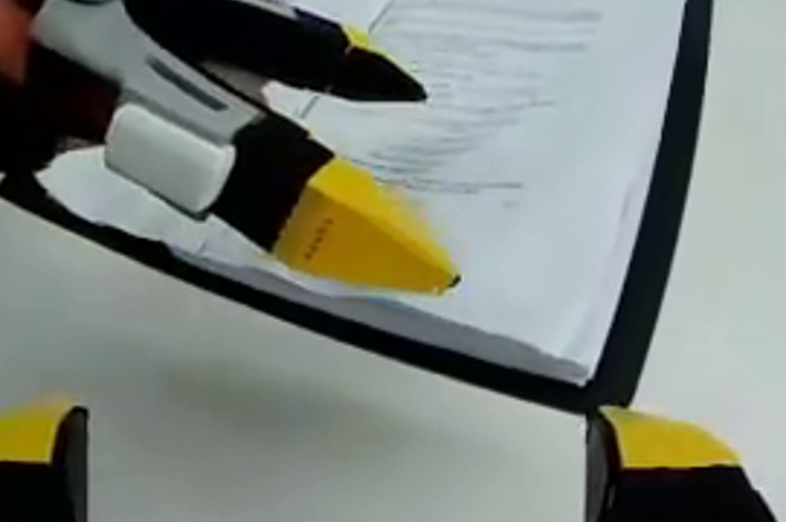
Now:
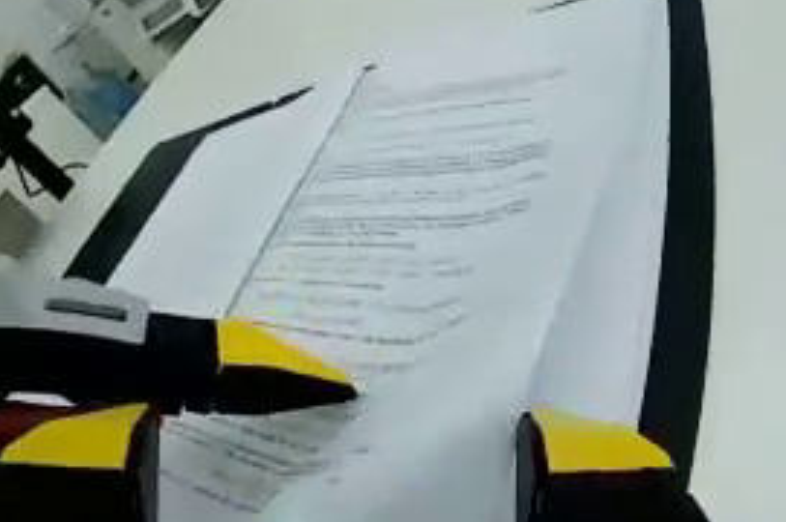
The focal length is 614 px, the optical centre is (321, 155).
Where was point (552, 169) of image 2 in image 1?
[599, 29]
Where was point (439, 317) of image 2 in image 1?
[515, 100]
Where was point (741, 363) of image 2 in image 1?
[717, 158]
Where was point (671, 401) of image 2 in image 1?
[673, 168]
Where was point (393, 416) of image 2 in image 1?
[483, 153]
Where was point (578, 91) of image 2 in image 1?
out of view
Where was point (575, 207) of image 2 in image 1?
[615, 52]
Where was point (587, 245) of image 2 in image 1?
[623, 73]
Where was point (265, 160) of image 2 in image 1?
out of view
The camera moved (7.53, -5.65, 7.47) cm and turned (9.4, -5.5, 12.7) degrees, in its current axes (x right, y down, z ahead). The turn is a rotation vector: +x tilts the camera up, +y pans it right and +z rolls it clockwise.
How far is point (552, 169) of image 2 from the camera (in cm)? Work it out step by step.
Same point in image 1: (599, 29)
Lens distortion: too large to triangulate
Depth ≈ 21.0 cm
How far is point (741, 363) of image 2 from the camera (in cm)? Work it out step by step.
Same point in image 1: (717, 158)
Lens distortion: too large to triangulate
Depth ≈ 12.4 cm
